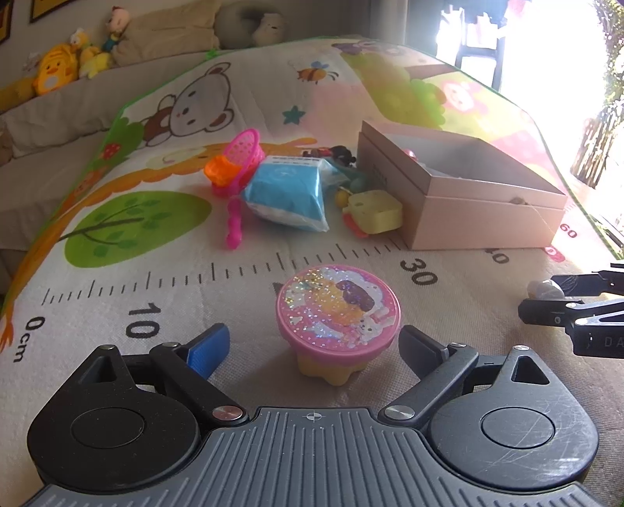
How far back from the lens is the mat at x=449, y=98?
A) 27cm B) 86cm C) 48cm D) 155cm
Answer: C)
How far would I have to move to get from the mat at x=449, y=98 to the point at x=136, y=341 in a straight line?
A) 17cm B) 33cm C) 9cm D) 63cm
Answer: D)
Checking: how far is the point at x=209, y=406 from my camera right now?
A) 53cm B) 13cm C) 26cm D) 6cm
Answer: D)
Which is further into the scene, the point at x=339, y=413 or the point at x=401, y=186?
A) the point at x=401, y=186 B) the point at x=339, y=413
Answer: A)
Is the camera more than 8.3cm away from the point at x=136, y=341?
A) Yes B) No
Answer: A)
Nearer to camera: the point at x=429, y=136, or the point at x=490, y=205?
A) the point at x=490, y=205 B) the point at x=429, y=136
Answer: A)
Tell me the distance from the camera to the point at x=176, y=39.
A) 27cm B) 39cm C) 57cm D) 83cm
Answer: D)
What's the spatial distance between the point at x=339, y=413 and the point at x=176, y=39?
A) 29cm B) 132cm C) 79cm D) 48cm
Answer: B)
